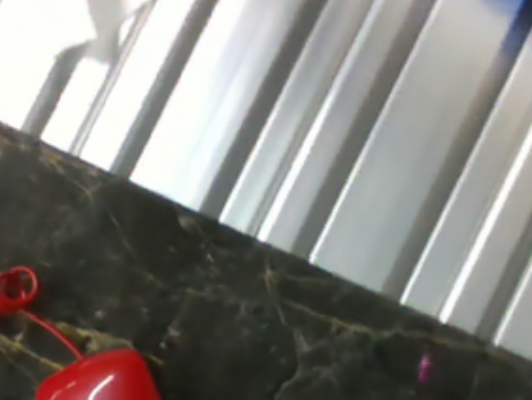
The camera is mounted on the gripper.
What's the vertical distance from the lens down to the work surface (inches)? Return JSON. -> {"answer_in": 13.4}
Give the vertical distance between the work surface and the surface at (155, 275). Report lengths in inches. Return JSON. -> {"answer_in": 0.0}
